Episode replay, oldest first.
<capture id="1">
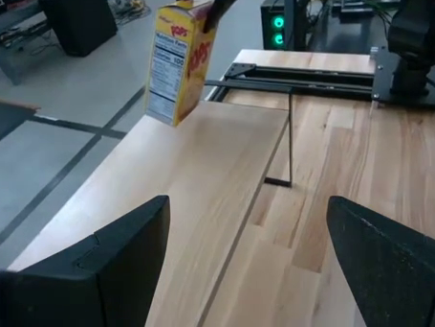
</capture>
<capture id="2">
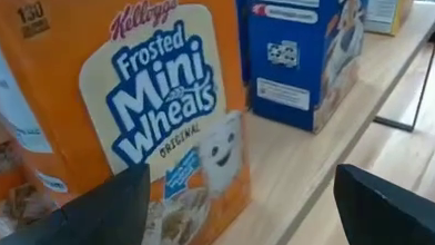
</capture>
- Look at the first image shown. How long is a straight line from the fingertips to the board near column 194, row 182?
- Approximately 22.6cm.
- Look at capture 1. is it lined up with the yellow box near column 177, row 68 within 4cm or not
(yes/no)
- No.
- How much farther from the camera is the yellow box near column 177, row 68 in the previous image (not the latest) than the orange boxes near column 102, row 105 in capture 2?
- 22.8cm.
